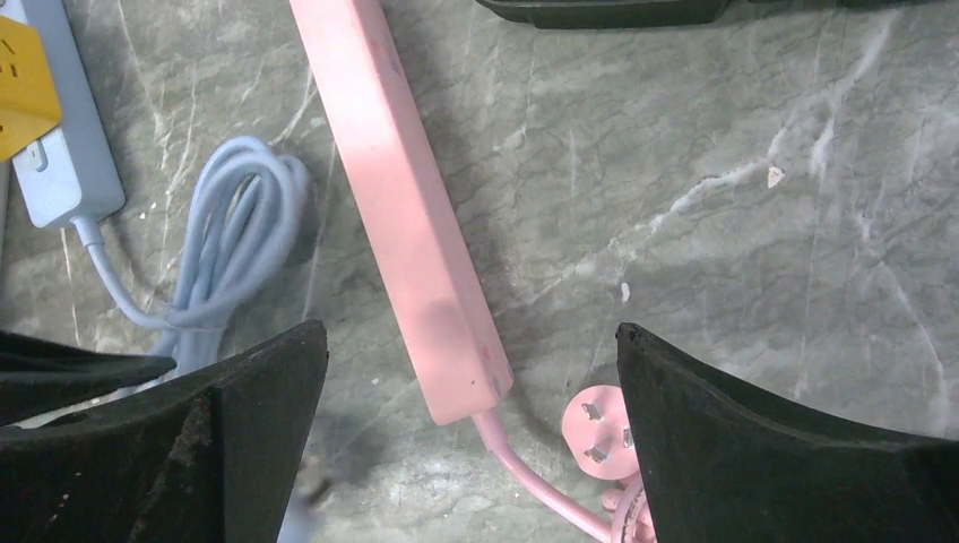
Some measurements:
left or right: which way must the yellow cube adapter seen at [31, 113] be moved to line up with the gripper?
right

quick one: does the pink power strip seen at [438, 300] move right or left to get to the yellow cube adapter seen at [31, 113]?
left

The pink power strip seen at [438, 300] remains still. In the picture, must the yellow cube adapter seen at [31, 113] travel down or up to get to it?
down

